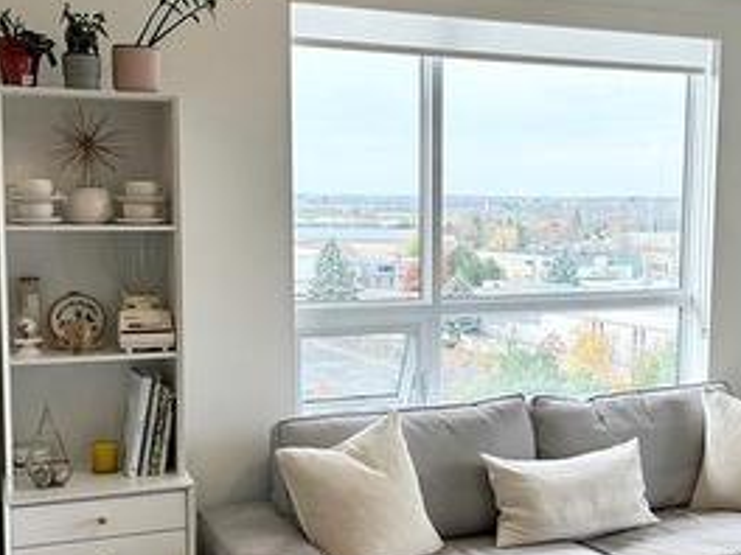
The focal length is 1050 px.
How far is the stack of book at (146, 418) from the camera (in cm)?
307.2
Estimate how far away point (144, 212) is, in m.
3.047
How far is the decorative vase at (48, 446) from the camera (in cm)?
303.9
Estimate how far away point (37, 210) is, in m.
2.895
